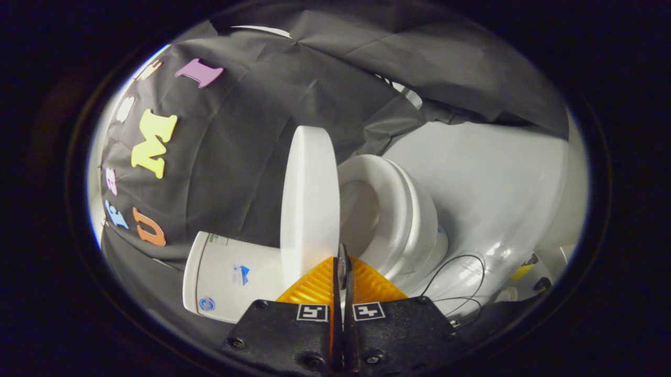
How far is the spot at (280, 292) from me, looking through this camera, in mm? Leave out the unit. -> 383
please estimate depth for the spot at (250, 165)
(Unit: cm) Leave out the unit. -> 84.5
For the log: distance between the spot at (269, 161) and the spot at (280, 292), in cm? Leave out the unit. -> 77.5
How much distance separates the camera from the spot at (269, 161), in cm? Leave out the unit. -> 89.1
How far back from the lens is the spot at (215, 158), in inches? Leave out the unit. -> 28.1
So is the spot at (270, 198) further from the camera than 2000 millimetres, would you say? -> No.
